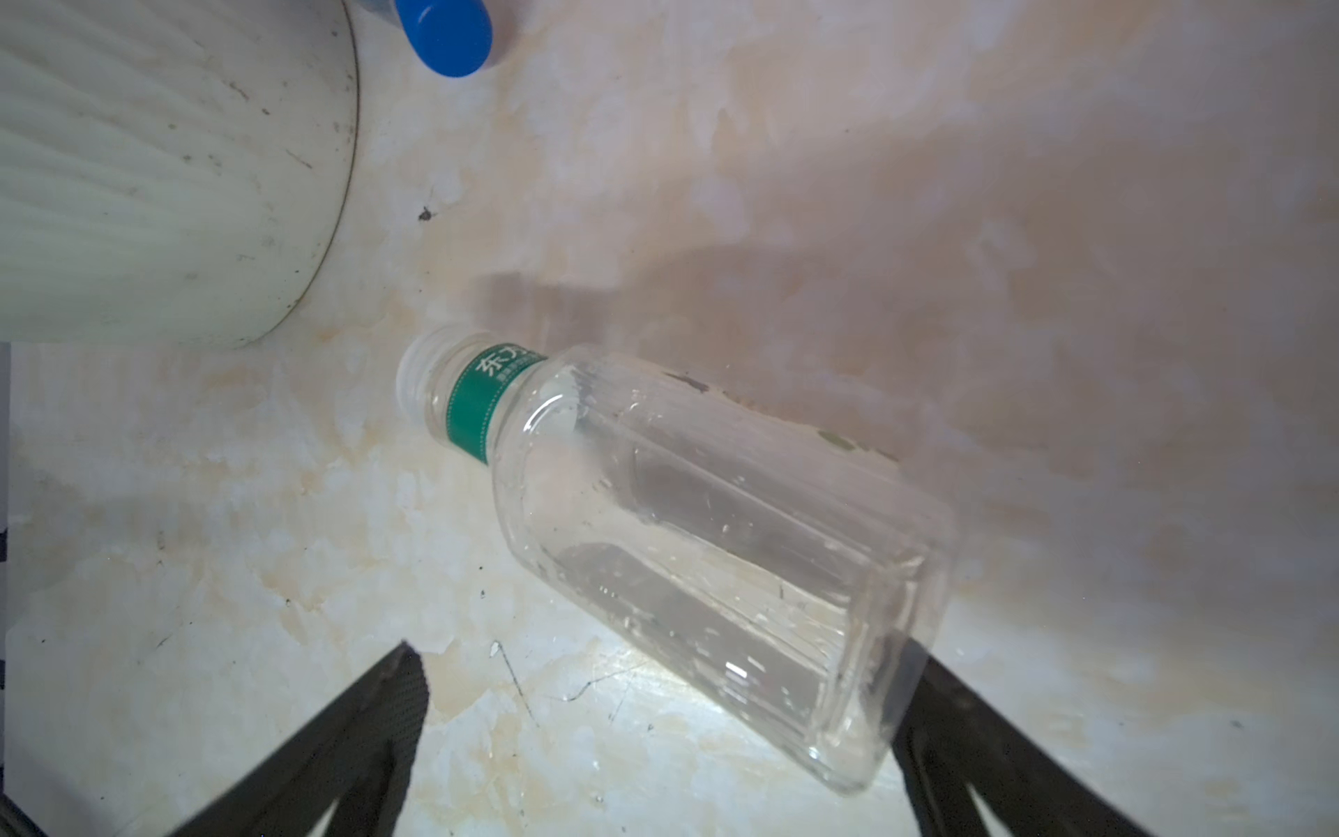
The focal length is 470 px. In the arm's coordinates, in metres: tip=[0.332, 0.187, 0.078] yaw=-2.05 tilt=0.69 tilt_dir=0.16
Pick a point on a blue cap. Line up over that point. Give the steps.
Blue cap: pixel (448, 27)
Spot straight below the gripper: (732, 574)
Offset right in the image ~ -0.091 m
Offset up in the image ~ 0.179 m
Image right, in the arm's axes = (cos(yaw), sin(yaw)) = (cos(-2.05), sin(-2.05)) = (-0.461, -0.887)
Image up, in the arm's axes = (-sin(yaw), cos(yaw)) = (0.887, -0.461)
Move = offset right * image right + offset up * image up = -0.091 * (-0.461, -0.887) + 0.179 * (0.887, -0.461) = (0.201, -0.002) m
Goal = tip + move = (0.332, 0.187) + (0.201, -0.002) = (0.533, 0.185) m
Distance to move = sqrt(0.201**2 + (-0.002)**2) = 0.201 m
Lined up before the move (within 0.02 m)? 0.201 >= 0.02, so no
